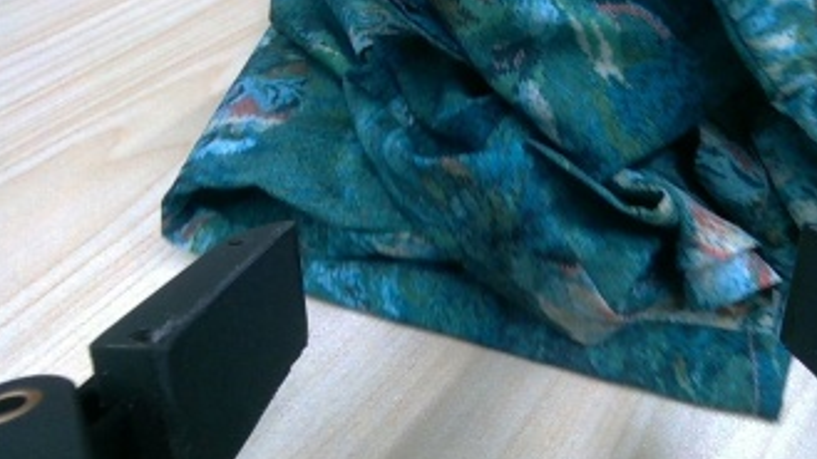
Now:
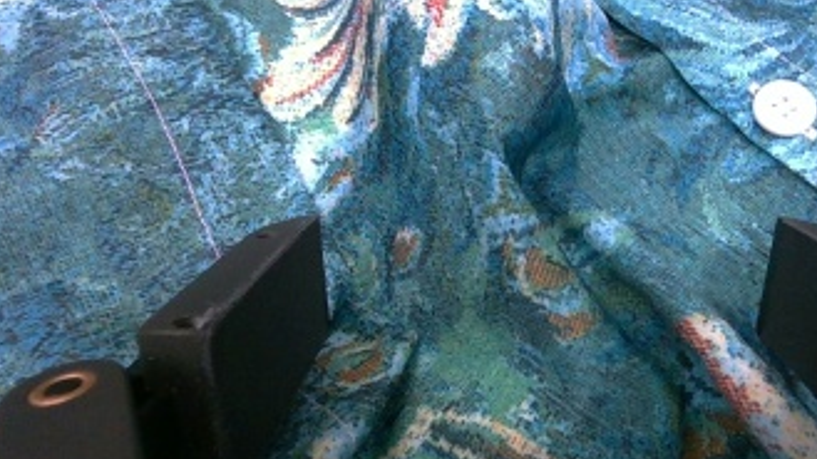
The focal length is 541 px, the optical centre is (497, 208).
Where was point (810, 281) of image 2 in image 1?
on the gripper
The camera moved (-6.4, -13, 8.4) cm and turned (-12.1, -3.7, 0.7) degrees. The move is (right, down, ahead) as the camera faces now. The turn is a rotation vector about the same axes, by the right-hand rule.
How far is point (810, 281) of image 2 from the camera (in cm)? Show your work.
Same point in image 1: it moves with the camera, so can't triangulate
Depth: about 7.8 cm
